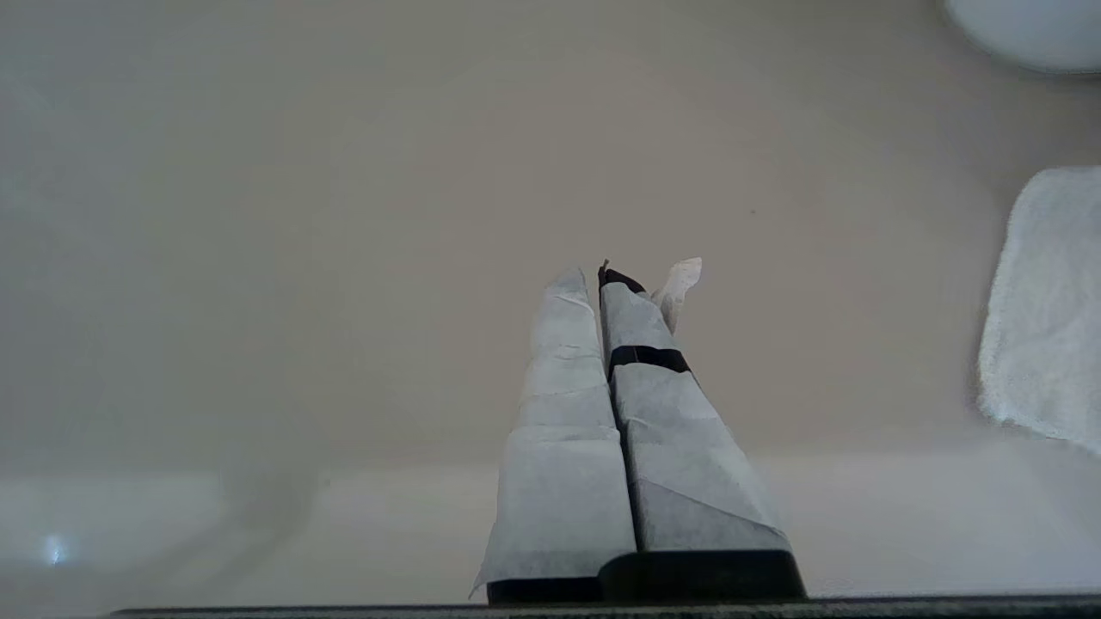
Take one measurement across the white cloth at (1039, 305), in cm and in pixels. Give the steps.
Actual span: about 12.7 cm
Edges: (1039, 172), (1039, 433)
Span in the image = 433 - 172 = 261 px
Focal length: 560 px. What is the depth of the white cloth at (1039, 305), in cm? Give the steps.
Distance from the camera = focal length * actual span / span in the image = 560 * 12.7 / 261 = 27.2 cm
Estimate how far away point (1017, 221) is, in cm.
26.5
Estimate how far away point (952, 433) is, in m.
0.246
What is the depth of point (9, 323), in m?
0.264
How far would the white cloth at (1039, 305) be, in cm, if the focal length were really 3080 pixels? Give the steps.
Distance from the camera = focal length * actual span / span in the image = 3080 * 12.7 / 261 = 149.9 cm
